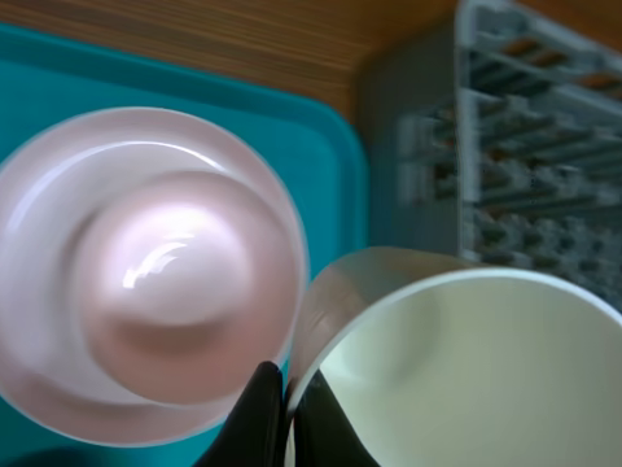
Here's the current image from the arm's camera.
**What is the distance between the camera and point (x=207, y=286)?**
The z-distance from the camera to point (x=207, y=286) is 0.258 m.

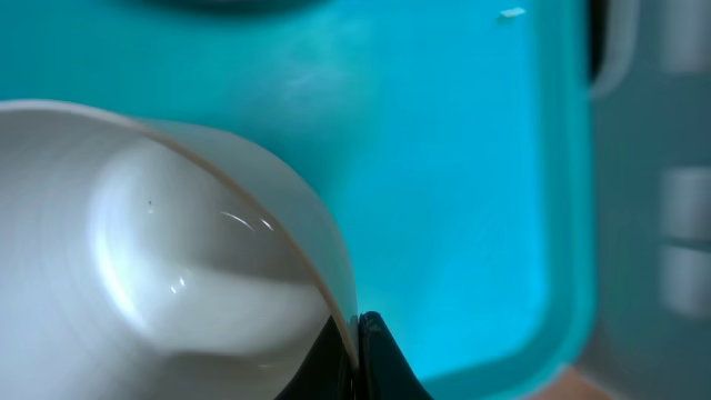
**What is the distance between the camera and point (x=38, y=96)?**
The z-distance from the camera to point (x=38, y=96) is 0.134 m.

